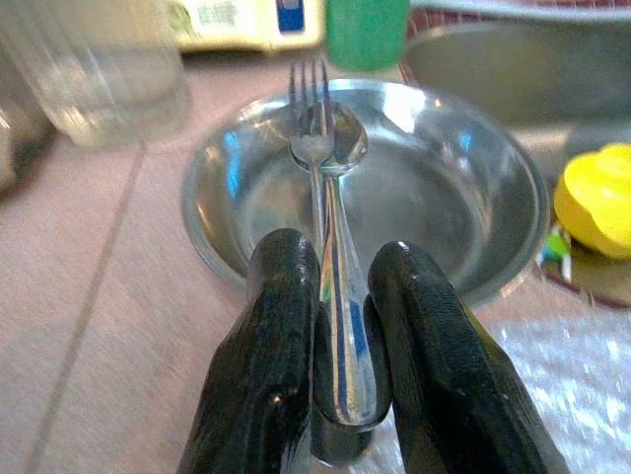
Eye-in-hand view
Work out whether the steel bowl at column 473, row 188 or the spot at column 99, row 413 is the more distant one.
steel bowl at column 473, row 188
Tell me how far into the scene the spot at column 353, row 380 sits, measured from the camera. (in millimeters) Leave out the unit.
79
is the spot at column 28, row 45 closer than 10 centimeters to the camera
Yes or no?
no
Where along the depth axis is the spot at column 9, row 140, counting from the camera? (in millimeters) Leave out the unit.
204
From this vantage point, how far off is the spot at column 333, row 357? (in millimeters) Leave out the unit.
83
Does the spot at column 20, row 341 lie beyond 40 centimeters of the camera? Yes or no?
no
